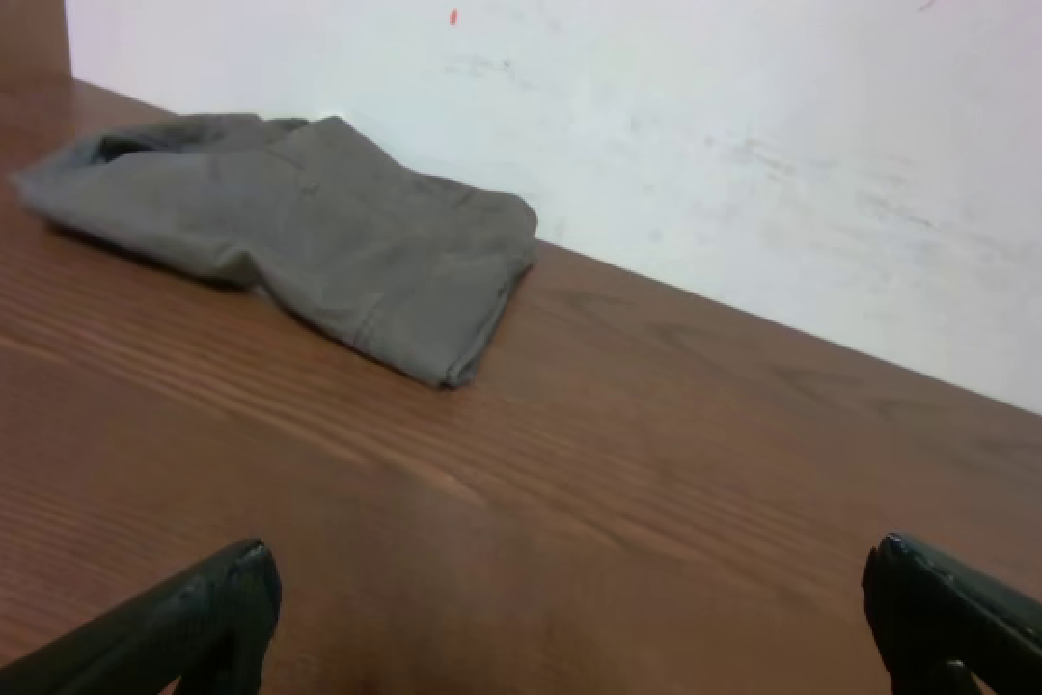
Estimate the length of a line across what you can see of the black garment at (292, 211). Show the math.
Actual size ≈ 29.8 cm
Edges: (109, 132), (504, 303)
Size in pixels = √((504 − 109)² + (303 − 132)²) = 430 px
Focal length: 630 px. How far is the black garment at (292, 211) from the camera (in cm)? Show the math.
Depth = focal length × actual size ÷ size in pixels = 630 × 29.8 ÷ 430 = 43.7 cm
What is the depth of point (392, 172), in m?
0.552
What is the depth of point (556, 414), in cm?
39.7
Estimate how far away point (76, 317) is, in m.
0.337
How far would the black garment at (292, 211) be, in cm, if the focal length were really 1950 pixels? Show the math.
Depth = focal length × actual size ÷ size in pixels = 1950 × 29.8 ÷ 430 = 135.1 cm
